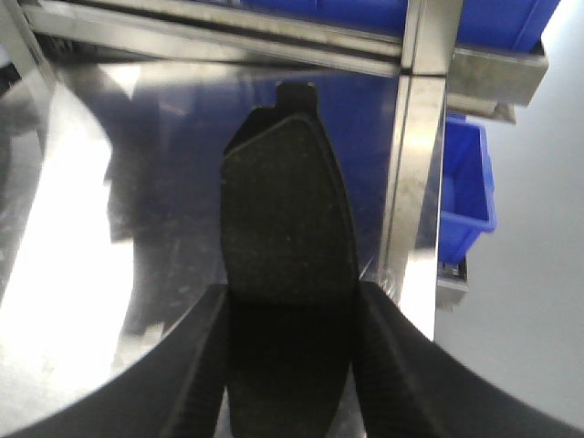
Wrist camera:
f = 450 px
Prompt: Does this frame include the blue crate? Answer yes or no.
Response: yes

